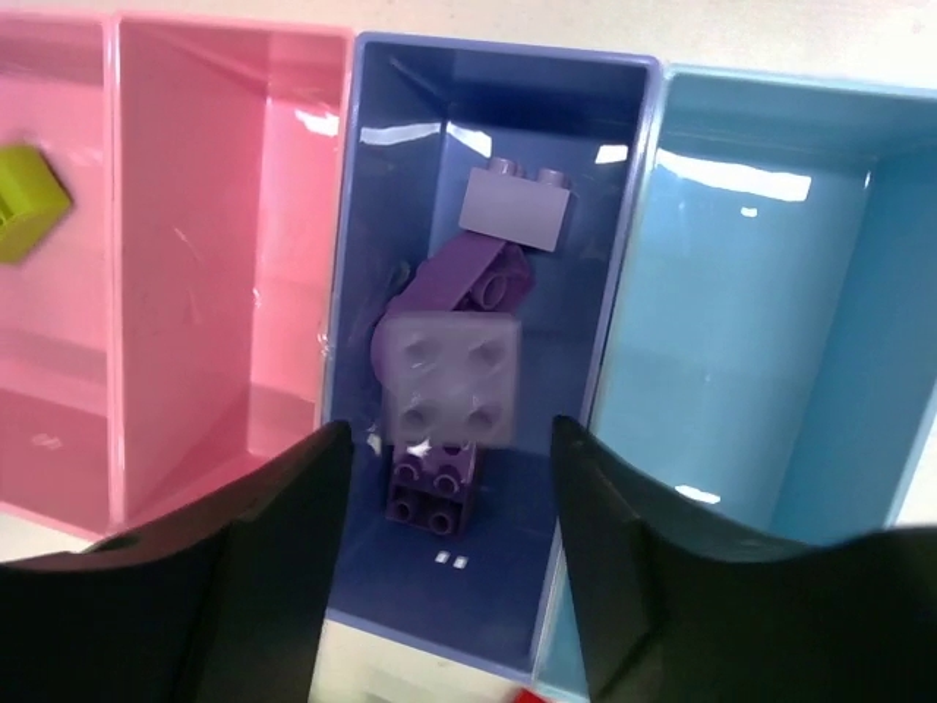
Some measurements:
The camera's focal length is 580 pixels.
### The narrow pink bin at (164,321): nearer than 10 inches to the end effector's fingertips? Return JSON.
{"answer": true}

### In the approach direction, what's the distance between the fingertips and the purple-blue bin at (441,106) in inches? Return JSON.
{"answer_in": 4.2}

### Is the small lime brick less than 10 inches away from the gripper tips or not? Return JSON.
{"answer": true}

